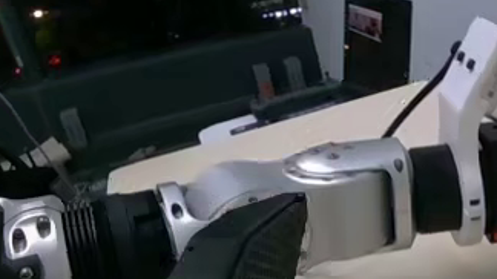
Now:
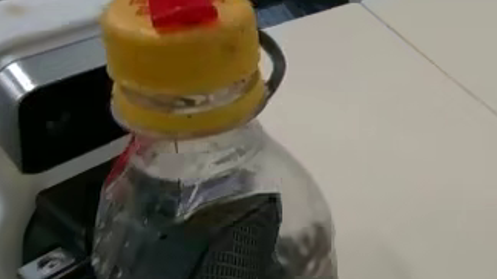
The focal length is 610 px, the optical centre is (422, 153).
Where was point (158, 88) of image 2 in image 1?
moved
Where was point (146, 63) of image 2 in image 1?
moved
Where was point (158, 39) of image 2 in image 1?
moved
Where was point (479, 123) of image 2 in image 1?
out of view
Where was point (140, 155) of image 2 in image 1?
moved
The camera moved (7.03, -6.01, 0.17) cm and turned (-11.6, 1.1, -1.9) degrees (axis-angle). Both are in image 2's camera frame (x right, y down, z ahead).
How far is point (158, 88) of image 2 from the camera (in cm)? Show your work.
Same point in image 1: it moved, so can't triangulate
Depth by eye ≈ 10.7 cm
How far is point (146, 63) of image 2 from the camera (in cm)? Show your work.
Same point in image 1: it moved, so can't triangulate
Depth by eye ≈ 10.5 cm
